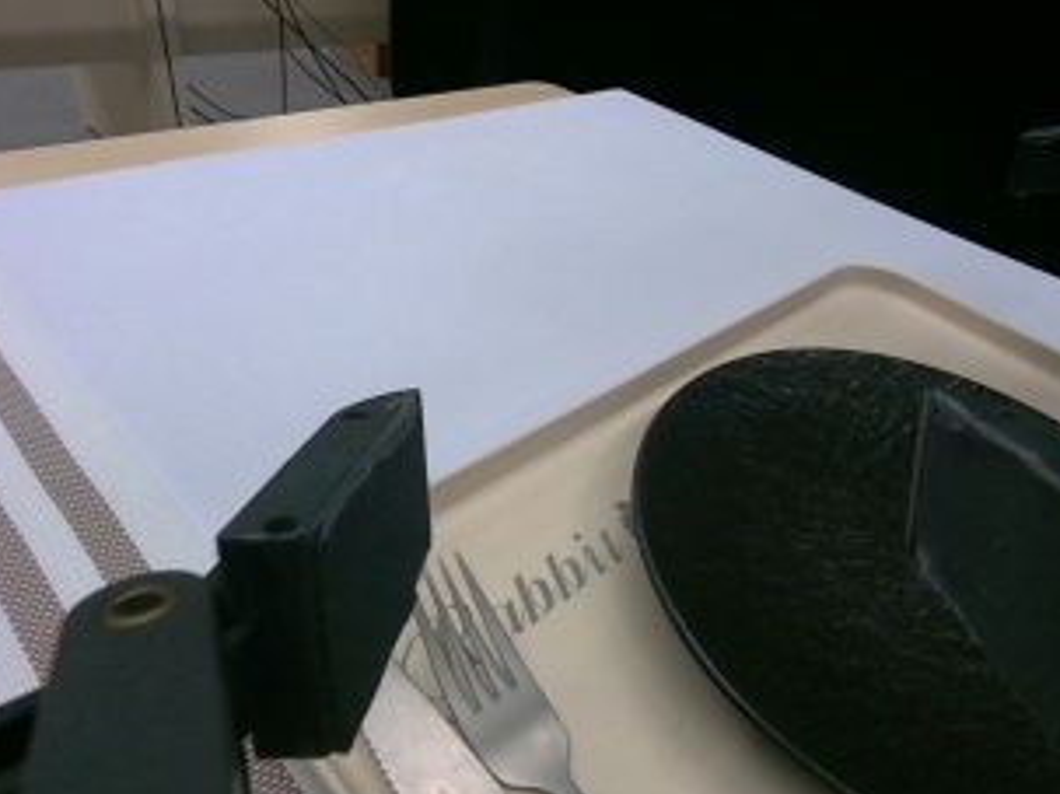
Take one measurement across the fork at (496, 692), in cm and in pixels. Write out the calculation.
Real size ≈ 2.3 cm
Opposite edges: (457, 716), (529, 673)
Size in the image = √((529 - 457)² + (716 - 673)²) = 84 px
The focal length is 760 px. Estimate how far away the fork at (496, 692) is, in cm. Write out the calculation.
Distance from the camera = focal length × real size / size in the image = 760 × 2.3 / 84 = 20.8 cm
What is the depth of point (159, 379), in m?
0.29
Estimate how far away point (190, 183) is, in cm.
41.9
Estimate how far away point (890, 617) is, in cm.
24.2
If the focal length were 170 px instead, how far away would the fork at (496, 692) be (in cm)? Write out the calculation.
Distance from the camera = focal length × real size / size in the image = 170 × 2.3 / 84 = 4.7 cm
